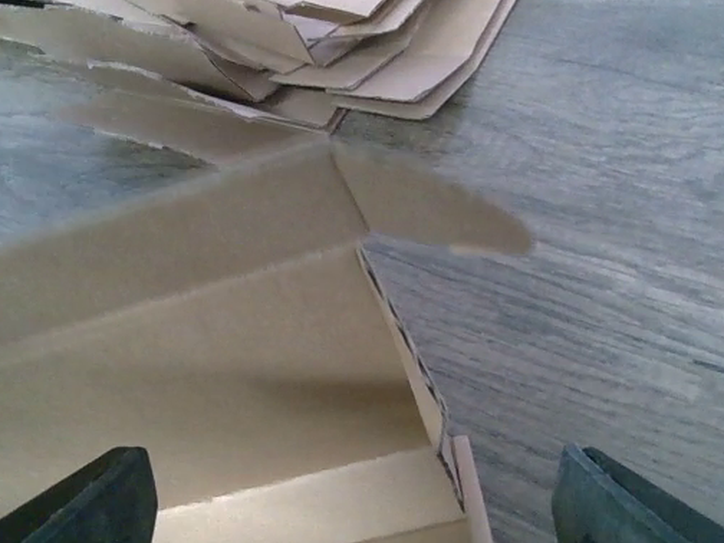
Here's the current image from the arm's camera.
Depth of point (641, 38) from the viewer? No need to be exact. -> Approx. 12 inches
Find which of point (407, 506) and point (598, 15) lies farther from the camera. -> Point (598, 15)
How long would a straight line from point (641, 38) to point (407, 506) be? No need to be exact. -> Approx. 10 inches
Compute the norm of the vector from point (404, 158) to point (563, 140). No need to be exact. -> Approx. 3 inches
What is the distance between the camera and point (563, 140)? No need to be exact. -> Approx. 11 inches
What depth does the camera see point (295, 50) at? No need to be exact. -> Approx. 12 inches
